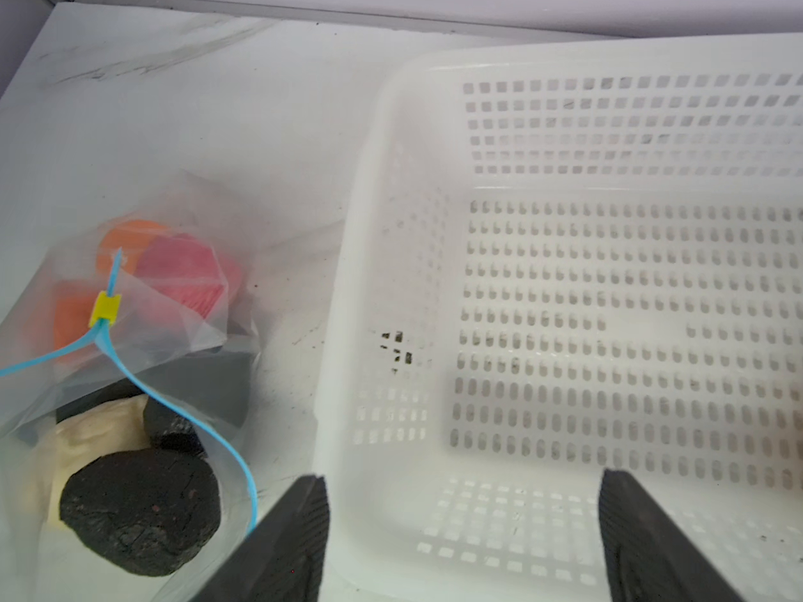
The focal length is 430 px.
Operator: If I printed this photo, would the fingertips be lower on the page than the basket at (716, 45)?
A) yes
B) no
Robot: A) yes
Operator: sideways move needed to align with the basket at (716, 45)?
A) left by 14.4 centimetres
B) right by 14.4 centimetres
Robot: B) right by 14.4 centimetres
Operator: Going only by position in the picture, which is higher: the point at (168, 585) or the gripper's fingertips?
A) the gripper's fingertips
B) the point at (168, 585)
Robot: A) the gripper's fingertips
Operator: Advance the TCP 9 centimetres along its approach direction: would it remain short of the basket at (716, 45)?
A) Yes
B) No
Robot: A) Yes
